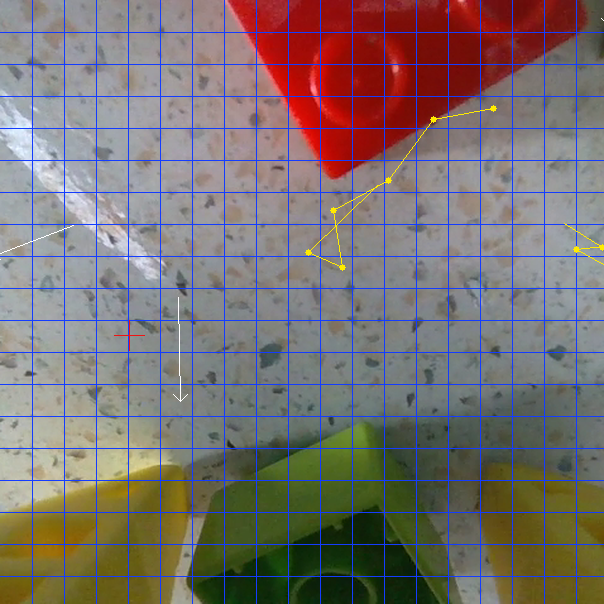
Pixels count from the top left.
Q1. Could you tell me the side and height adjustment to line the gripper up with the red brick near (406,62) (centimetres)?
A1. 0.7cm to the right; 7.2cm up

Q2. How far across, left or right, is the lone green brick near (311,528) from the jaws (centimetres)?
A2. 0.3cm to the left

